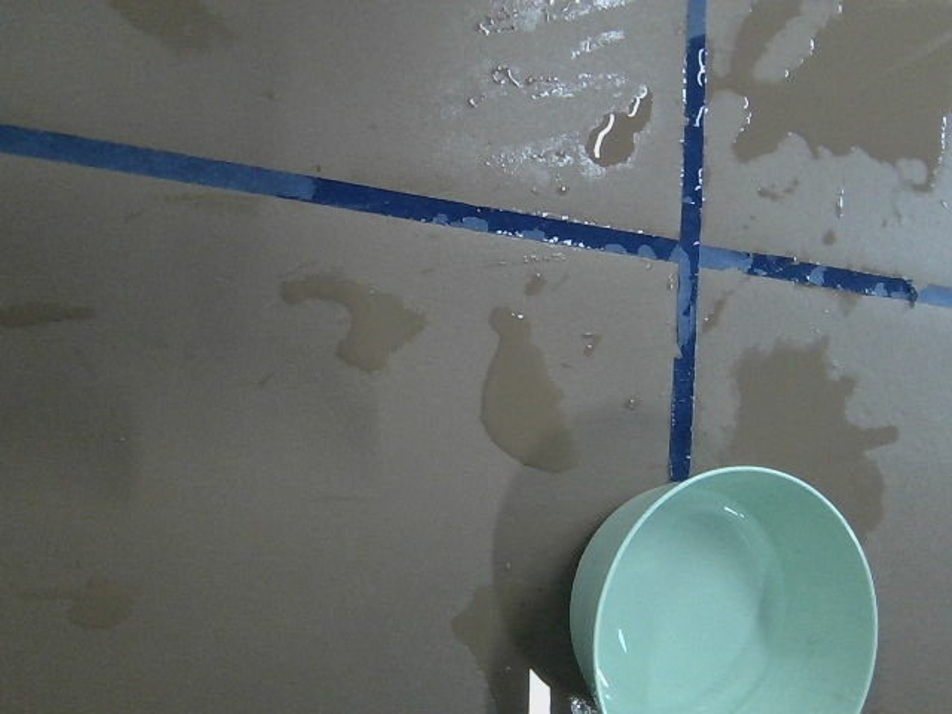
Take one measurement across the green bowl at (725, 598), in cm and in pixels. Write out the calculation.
Actual span ≈ 11.7 cm
Opposite edges: (573, 590), (873, 590)
Span in the image = 873 − 573 = 300 px
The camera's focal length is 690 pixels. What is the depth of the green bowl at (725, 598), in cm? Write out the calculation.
Depth = focal length × actual span ÷ span in the image = 690 × 11.7 ÷ 300 = 26.9 cm
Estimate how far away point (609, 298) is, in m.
0.286
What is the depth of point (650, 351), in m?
0.290
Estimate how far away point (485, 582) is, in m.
0.264
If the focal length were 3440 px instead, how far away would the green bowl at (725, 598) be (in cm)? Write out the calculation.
Depth = focal length × actual span ÷ span in the image = 3440 × 11.7 ÷ 300 = 134.2 cm
